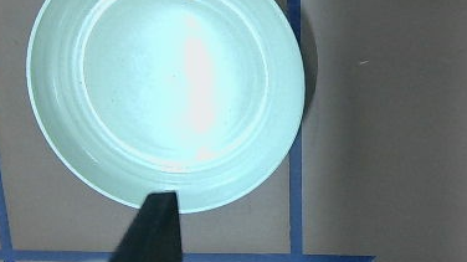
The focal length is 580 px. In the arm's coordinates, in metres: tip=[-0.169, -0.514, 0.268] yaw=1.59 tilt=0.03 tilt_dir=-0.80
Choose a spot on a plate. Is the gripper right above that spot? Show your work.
Plate: pixel (167, 67)
Spot straight below the gripper: (342, 35)
Error right in the image ≈ -0.128 m
Error up in the image ≈ -0.021 m
Image right, in the arm's axes = (cos(yaw), sin(yaw)) = (cos(1.59), sin(1.59)) = (-0.019, 1.000)
Image up, in the arm's axes = (-sin(yaw), cos(yaw)) = (-1.000, -0.019)
Move = error right · image right + error up · image up = -0.128 · (-0.019, 1.000) + (-0.021) · (-1.000, -0.019) = (0.023, -0.128) m
Target = tip + move = (-0.169, -0.514) + (0.023, -0.128) = (-0.146, -0.642) m
Length of the move = √(0.023² + (-0.128)²) = 0.130 m
Lined up (within 0.02 m)? 0.130 ≥ 0.02, so no
